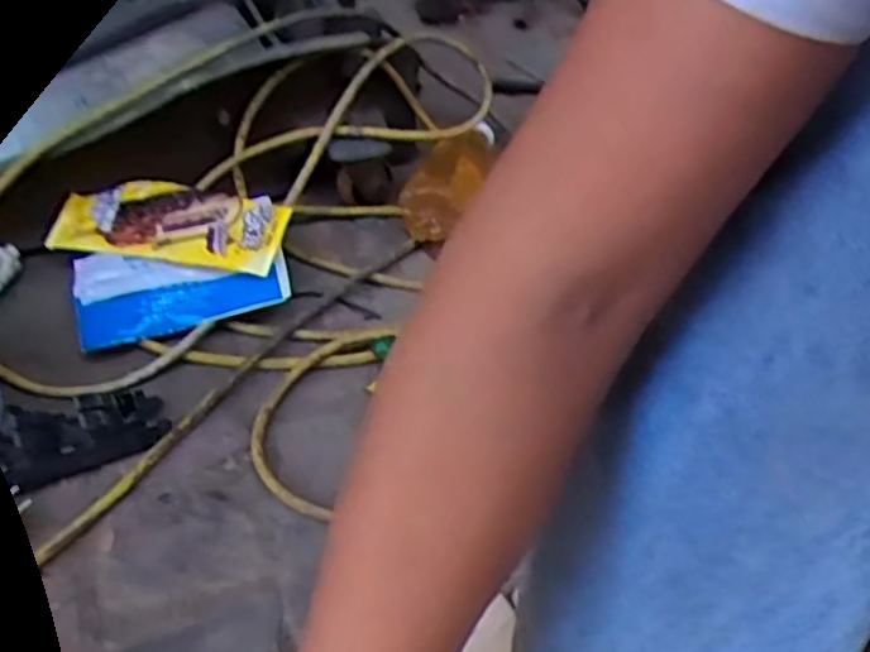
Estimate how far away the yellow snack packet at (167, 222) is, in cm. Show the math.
Opposite edges: (61, 208), (283, 238)
Actual size ≈ 19.9 cm
Size in pixels = √((283 − 61)² + (238 − 208)²) = 224 px
Focal length ≈ 800 px
Depth = focal length × actual size ÷ size in pixels = 800 × 19.9 ÷ 224 = 71.1 cm
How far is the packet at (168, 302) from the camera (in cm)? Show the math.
Opposite edges: (74, 306), (286, 265)
Actual size ≈ 18.4 cm
Size in pixels = √((286 − 74)² + (306 − 265)²) = 216 px
Depth = focal length × actual size ÷ size in pixels = 800 × 18.4 ÷ 216 = 68.1 cm
